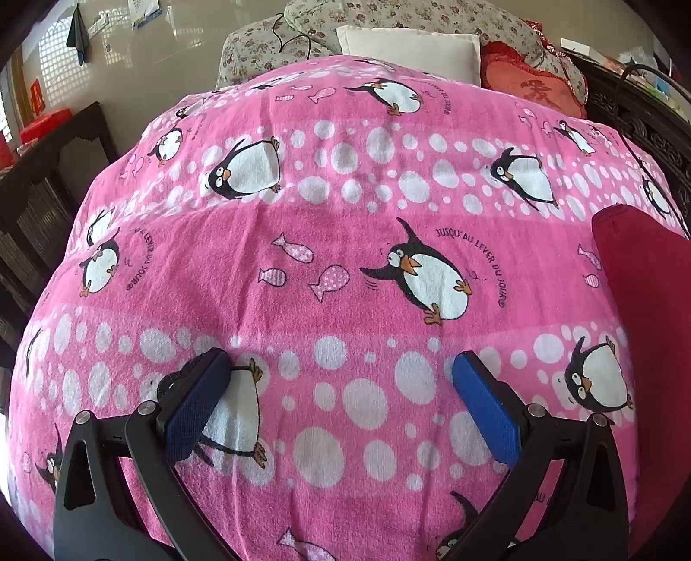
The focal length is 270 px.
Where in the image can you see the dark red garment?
(644, 345)

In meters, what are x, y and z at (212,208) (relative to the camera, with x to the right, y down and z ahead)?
(-0.076, -0.043, 0.139)

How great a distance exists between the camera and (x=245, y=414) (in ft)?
0.280

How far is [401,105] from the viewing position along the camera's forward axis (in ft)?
0.489

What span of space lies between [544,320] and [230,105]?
0.267 m

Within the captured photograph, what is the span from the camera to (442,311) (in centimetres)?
11.3

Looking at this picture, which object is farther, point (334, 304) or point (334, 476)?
point (334, 304)

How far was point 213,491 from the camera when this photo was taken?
67 millimetres

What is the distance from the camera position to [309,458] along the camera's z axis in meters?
0.079

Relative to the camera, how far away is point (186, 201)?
0.490 feet

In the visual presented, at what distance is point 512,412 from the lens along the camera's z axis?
6.1cm

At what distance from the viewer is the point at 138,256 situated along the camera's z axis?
0.115m

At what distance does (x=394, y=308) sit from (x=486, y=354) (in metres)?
0.047

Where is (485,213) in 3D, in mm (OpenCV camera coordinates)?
(86, -40, 139)

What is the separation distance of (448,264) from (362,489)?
0.356 ft

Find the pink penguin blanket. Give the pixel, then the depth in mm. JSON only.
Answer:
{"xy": [346, 242], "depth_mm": 131}

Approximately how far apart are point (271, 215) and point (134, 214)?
12.7 cm

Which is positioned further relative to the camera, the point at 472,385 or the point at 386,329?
the point at 386,329
